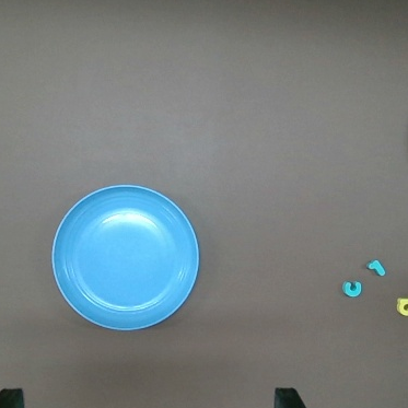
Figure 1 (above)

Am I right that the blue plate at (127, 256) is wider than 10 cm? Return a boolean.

true

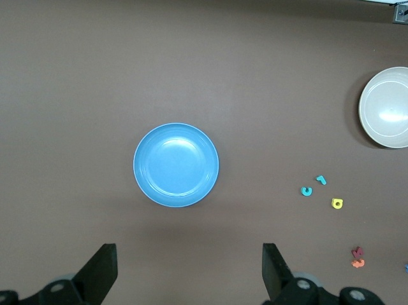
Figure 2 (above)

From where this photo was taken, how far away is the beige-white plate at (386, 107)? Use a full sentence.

The distance from the camera to the beige-white plate at (386, 107) is 61.8 cm.

